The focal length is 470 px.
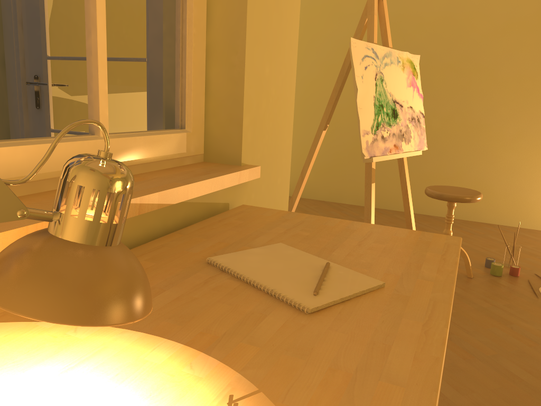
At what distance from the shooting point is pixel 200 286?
33.9 inches

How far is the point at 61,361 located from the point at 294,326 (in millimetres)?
329

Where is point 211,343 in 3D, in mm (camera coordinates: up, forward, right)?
(-200, 665, -84)

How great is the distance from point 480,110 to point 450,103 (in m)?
0.28

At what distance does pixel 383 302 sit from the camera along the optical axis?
2.74ft

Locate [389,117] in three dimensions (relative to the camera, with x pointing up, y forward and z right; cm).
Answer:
(57, 314, 80)

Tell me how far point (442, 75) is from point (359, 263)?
3.93 metres

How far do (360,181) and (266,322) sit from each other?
4323 millimetres

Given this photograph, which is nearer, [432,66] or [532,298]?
[532,298]

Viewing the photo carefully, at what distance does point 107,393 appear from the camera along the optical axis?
1.78 ft

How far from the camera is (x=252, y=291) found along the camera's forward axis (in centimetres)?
85

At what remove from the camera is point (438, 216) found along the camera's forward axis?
468 cm

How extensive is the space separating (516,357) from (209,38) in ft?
6.10

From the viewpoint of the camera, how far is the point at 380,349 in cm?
67

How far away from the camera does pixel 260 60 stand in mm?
1588

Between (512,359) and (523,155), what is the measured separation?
9.11ft

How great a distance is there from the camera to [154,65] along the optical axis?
1325mm

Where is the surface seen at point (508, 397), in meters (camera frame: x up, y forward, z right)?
(-0.74, 1.78, 0.91)

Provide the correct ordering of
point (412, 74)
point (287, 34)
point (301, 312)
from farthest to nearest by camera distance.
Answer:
point (412, 74), point (287, 34), point (301, 312)

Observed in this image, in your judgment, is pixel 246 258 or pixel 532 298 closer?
pixel 246 258

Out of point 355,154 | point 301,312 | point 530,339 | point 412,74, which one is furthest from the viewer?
point 355,154

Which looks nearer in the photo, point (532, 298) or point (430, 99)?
point (532, 298)

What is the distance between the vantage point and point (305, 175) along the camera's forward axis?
12.1ft
